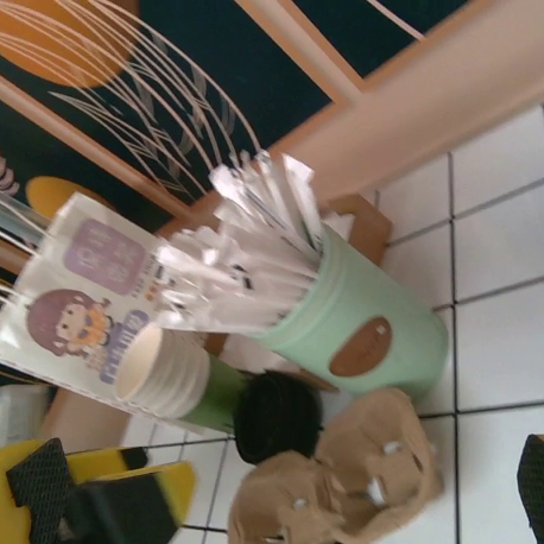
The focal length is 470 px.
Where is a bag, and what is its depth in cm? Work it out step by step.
Location: (80, 302)
Opposite edges: (15, 368), (81, 195)
Size in pixels = sqrt((81 - 15)**2 + (368 - 195)**2) = 185 px
Actual size ~ 21.1 cm
Distance from the camera = focal length * actual size / size in pixels = 470 * 21.1 / 185 = 53.6 cm
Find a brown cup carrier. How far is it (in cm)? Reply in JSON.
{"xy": [372, 475], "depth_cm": 39.0}
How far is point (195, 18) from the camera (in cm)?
48.9
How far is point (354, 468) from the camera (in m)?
0.39
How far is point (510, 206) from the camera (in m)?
0.42
